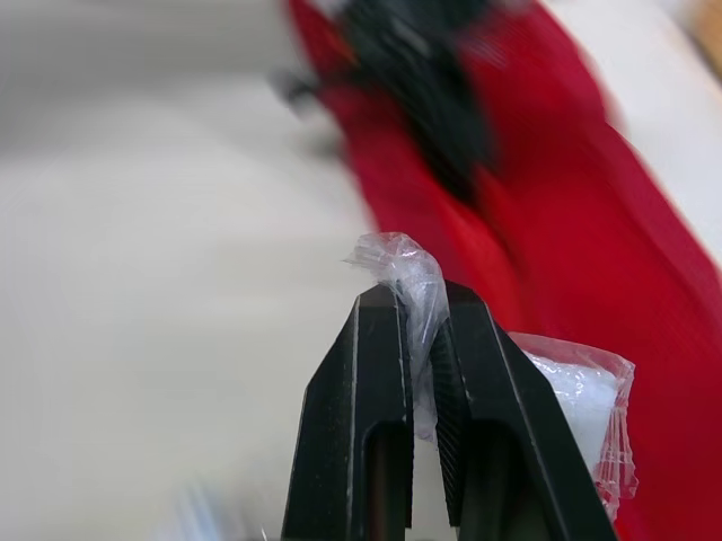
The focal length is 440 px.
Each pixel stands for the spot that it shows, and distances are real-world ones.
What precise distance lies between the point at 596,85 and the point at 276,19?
0.178m

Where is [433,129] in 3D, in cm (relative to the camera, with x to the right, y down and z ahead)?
(3.0, -5.9, 18.5)

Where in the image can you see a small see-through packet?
(569, 395)

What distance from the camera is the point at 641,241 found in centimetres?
21.4

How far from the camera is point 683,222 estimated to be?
232 mm

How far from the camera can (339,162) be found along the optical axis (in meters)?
0.191

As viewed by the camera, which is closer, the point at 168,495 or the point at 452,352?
the point at 452,352

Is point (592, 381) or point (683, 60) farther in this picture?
point (683, 60)

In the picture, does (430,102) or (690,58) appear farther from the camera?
(690,58)

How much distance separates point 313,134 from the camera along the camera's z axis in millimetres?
193

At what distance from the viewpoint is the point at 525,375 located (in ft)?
0.211

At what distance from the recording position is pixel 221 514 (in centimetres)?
12.3

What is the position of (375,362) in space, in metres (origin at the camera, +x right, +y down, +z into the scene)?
(0.002, 0.013, 0.065)

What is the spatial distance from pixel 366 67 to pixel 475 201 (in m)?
0.075

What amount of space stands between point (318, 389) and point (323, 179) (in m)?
0.134

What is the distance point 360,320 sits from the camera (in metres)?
0.072

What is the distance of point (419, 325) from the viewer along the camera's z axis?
0.075 meters

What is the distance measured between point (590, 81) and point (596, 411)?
8.59 inches
